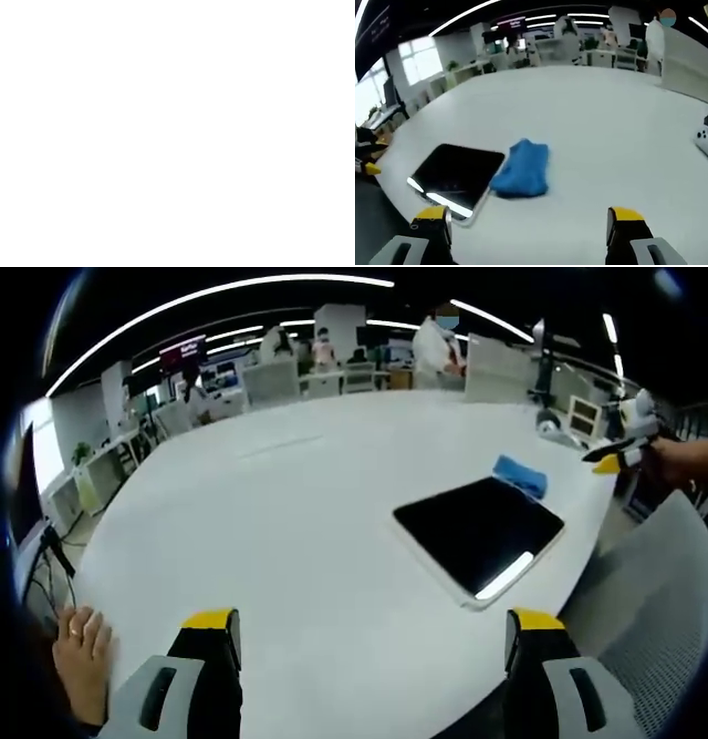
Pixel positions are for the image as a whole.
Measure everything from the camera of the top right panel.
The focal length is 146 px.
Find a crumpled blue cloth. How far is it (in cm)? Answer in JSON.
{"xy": [523, 167], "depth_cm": 23.2}
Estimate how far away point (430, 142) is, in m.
0.415
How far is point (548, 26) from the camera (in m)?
4.272
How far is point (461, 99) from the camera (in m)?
0.729
